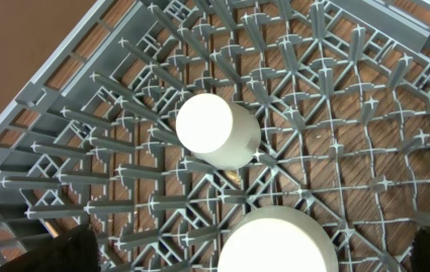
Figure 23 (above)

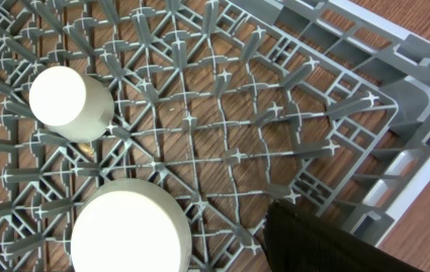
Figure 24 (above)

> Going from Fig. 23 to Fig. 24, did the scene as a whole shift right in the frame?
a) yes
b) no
b) no
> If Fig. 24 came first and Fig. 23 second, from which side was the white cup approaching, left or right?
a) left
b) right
a) left
